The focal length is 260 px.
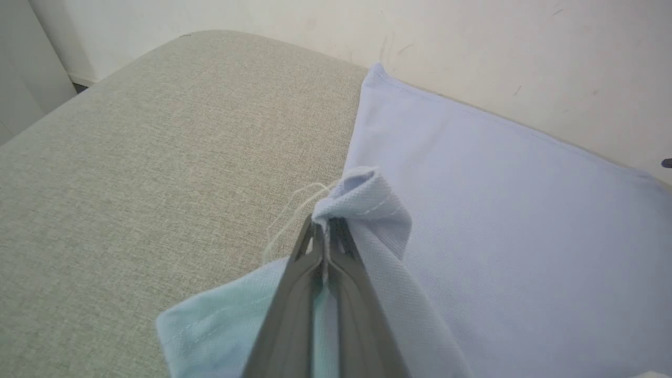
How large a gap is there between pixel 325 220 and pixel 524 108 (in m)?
0.579

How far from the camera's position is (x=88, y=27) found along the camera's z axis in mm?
586

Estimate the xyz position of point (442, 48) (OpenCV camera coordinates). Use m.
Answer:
(0.195, -0.242, 0.454)

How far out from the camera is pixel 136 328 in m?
0.123

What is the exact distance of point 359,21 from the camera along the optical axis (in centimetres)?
45.6

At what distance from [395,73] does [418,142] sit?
0.317 m

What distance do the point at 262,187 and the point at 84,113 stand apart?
0.590ft

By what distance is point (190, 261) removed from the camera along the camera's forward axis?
14.4 cm

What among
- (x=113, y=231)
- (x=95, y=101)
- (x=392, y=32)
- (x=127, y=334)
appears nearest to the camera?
(x=127, y=334)

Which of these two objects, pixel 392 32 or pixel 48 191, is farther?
pixel 392 32

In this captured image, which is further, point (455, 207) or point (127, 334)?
point (455, 207)

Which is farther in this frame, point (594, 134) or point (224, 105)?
point (594, 134)

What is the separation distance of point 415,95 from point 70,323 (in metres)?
0.355

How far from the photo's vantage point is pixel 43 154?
179mm

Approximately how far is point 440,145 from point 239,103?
0.645 feet

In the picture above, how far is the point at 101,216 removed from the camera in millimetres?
153

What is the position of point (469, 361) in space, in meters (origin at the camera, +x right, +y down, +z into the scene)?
(0.074, 0.097, 0.137)

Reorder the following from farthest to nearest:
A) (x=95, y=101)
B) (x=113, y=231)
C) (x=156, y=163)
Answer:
(x=95, y=101) → (x=156, y=163) → (x=113, y=231)

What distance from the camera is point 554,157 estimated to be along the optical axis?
28.9cm

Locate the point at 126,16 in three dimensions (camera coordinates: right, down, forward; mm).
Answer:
(-458, -372, 545)

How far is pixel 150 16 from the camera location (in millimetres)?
535

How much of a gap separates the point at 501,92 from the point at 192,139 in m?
0.535

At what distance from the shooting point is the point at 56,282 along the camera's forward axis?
0.128 meters
